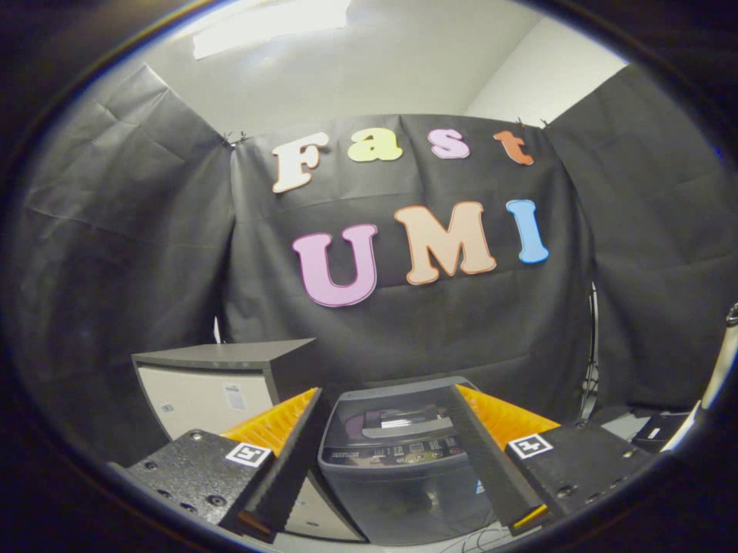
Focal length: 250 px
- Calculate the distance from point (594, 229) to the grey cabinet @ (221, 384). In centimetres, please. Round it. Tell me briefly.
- Approximately 145 cm.
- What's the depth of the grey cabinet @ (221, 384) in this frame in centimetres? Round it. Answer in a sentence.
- That's 33 cm.
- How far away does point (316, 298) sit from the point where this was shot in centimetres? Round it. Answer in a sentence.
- Point (316, 298) sits about 79 cm away.
